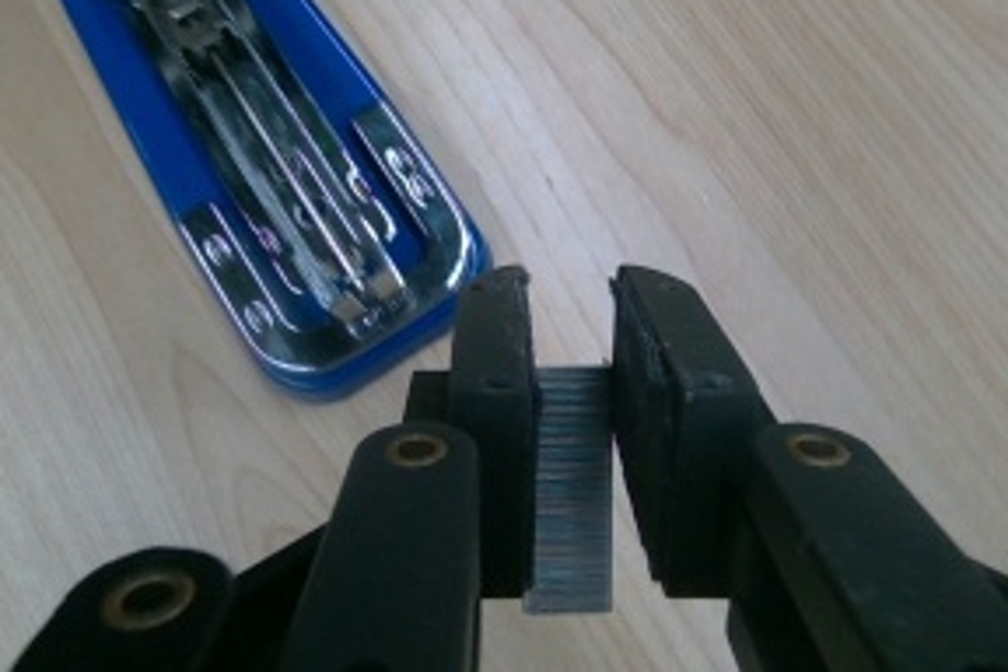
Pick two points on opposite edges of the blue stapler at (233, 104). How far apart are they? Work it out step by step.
Real size ~ 5.2 cm
Opposite edges: (147, 162), (336, 36)
Size in the image = sqrt((336 - 147)**2 + (162 - 36)**2) = 227 px
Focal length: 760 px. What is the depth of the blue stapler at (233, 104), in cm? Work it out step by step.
Distance = focal length * real size / size in the image = 760 * 5.2 / 227 = 17.4 cm
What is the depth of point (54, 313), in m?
0.177
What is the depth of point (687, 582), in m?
0.080
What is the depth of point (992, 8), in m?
0.195
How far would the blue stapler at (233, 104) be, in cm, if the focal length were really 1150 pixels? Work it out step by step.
Distance = focal length * real size / size in the image = 1150 * 5.2 / 227 = 26.3 cm
